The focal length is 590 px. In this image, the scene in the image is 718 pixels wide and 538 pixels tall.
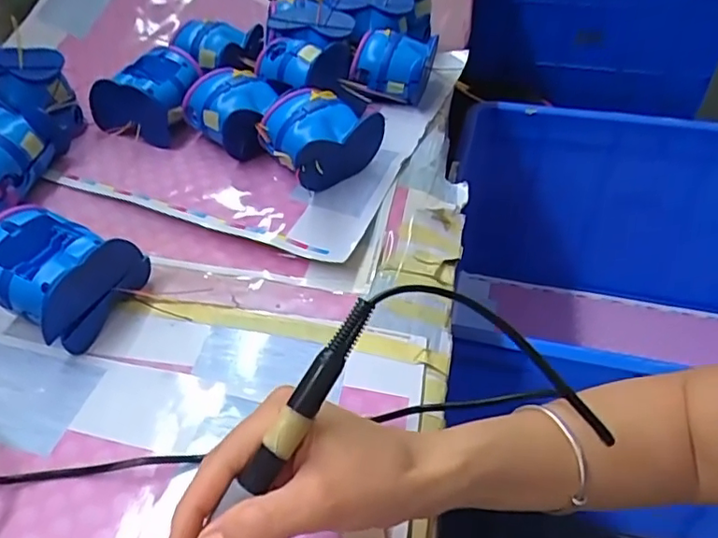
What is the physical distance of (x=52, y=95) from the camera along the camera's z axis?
22.42 inches

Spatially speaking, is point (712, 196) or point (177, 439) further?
point (712, 196)

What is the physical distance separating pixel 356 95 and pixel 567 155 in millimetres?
494

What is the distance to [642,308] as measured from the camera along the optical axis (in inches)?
42.65

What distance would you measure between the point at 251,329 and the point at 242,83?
0.831ft

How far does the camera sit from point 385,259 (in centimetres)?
50.7

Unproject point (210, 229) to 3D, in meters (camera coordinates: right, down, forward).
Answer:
(-0.130, -0.035, 0.517)

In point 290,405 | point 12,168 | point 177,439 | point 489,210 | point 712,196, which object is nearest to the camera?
point 290,405

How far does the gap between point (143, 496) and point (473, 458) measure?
7.93 inches

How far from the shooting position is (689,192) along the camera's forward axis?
914 mm

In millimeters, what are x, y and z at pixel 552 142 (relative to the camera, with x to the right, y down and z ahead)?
(308, -201, 937)

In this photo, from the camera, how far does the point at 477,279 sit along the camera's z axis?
111.7 centimetres

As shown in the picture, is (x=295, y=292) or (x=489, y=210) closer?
(x=295, y=292)

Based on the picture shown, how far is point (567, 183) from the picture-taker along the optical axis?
3.210 feet

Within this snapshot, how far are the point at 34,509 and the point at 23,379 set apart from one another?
10.0 cm

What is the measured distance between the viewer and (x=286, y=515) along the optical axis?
0.24m

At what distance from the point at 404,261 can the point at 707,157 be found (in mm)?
626

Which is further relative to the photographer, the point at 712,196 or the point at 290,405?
the point at 712,196

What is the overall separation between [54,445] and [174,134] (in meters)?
0.33

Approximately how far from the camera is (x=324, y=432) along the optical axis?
267 millimetres

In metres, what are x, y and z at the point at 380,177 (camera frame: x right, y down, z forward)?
(0.020, -0.088, 0.568)

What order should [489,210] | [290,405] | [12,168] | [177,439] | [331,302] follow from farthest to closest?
[489,210], [12,168], [331,302], [177,439], [290,405]

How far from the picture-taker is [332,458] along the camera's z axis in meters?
0.26
